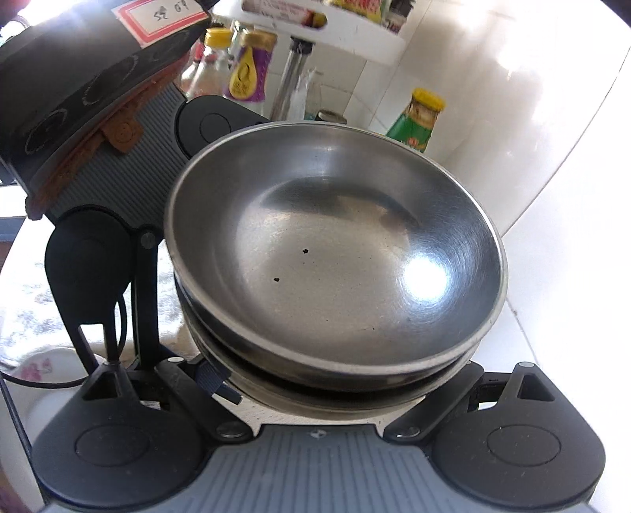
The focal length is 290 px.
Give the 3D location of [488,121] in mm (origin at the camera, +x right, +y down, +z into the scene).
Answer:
(200, -178, 266)

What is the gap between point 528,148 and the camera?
0.225m

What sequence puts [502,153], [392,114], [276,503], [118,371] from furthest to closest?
[392,114]
[502,153]
[118,371]
[276,503]

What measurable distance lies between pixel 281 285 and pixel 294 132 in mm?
63

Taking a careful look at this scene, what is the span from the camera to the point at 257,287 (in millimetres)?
108

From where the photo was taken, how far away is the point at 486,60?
24.7 cm

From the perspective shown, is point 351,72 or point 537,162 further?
point 351,72

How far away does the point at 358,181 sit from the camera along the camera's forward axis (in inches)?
4.95

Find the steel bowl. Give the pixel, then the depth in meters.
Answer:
[335, 253], 0.119 meters

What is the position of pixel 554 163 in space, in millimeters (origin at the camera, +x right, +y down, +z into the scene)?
(229, -107, 199)

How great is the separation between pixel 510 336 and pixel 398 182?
0.238 metres

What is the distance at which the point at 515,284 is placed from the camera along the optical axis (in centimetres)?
25.3

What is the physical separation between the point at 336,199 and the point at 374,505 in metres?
0.115

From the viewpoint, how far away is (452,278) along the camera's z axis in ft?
0.345

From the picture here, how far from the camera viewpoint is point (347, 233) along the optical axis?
124 millimetres

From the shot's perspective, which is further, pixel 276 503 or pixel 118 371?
pixel 118 371

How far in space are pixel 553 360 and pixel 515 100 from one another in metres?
0.274

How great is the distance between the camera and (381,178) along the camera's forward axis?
0.123m
